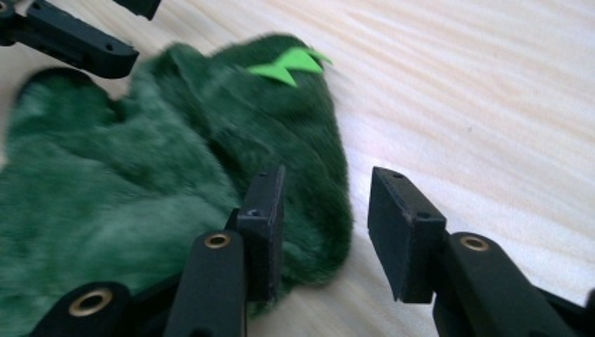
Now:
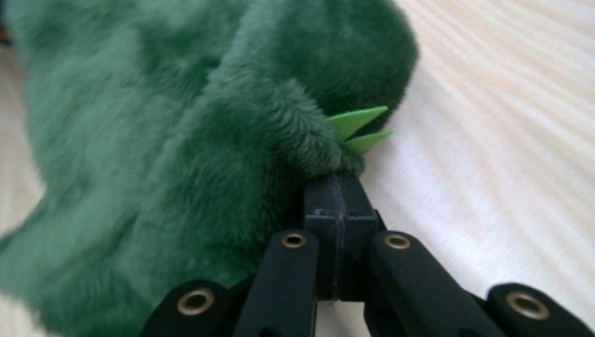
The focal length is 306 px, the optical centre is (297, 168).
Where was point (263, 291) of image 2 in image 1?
on the gripper
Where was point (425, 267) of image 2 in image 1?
on the gripper
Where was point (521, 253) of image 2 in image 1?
out of view
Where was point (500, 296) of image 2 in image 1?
on the gripper
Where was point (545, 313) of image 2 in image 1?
on the gripper
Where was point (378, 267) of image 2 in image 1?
on the gripper
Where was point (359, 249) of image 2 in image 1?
on the gripper
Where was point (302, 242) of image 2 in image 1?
on the gripper
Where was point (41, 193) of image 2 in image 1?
out of view
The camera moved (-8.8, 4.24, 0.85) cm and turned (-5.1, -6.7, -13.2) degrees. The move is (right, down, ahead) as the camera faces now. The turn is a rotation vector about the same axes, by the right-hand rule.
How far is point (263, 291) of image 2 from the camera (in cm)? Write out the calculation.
Same point in image 1: it moves with the camera, so can't triangulate
Depth by eye ≈ 5.4 cm
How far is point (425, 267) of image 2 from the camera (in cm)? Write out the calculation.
Same point in image 1: it moves with the camera, so can't triangulate
Depth by eye ≈ 6.0 cm
